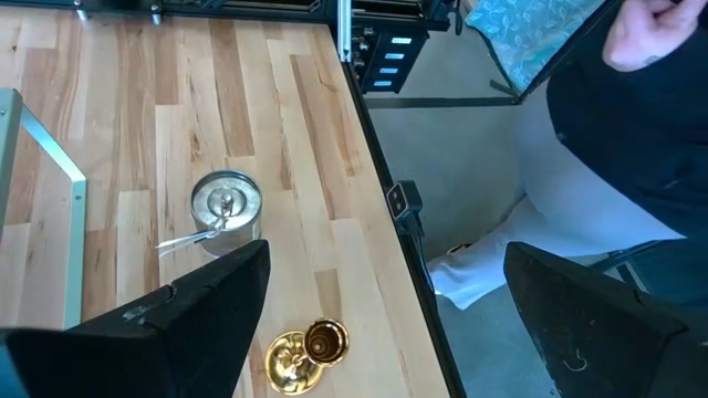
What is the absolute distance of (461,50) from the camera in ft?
7.731

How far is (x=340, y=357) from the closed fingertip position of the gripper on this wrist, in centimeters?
17.6

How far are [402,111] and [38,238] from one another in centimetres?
172.3

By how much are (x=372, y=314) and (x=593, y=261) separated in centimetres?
171.4

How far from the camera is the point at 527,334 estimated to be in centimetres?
149.0

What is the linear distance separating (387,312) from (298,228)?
0.545 ft

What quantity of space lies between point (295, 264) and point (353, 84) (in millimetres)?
362

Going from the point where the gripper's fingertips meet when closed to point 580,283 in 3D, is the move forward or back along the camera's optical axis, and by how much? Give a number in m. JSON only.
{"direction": "back", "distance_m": 0.032}

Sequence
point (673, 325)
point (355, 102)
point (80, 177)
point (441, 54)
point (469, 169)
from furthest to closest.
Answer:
point (441, 54)
point (469, 169)
point (355, 102)
point (80, 177)
point (673, 325)

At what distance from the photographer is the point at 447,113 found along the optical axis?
2023 mm

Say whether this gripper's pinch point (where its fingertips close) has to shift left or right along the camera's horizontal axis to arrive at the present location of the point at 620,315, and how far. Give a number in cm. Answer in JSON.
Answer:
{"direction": "right", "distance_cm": 3.9}

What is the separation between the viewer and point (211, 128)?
21.20 inches

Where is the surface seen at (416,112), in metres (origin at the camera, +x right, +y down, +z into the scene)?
(0.328, -0.490, 1.952)

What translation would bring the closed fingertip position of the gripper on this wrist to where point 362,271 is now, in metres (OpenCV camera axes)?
(-0.002, 0.076, 0.384)

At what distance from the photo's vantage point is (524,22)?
7.372 feet

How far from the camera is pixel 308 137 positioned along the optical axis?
1.896 feet

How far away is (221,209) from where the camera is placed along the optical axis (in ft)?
1.287

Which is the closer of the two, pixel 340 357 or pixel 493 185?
pixel 340 357

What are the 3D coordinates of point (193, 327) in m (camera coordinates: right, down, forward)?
(-0.031, 0.024, 0.067)

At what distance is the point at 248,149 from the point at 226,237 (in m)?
0.187

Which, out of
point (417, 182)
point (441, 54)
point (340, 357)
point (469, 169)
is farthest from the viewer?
point (441, 54)

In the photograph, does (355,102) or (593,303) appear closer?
(593,303)

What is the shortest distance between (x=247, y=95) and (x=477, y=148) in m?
1.601

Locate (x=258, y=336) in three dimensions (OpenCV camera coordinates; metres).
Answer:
(-0.115, 0.158, 0.420)

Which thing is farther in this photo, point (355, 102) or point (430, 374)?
point (355, 102)

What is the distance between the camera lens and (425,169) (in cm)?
177.5

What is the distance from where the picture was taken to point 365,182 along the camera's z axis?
0.565 meters
